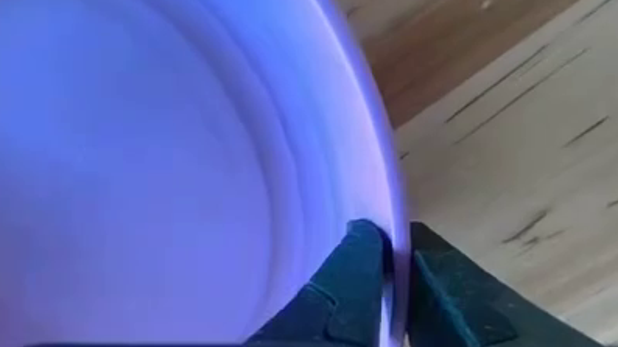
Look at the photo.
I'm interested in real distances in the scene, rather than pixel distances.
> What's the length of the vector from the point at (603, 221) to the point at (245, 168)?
82 millimeters.
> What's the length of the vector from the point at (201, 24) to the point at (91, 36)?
27 millimeters.
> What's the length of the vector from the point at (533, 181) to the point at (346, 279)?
55 millimeters.
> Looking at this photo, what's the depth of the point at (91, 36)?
114 millimeters.
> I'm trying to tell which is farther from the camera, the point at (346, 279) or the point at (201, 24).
The point at (201, 24).
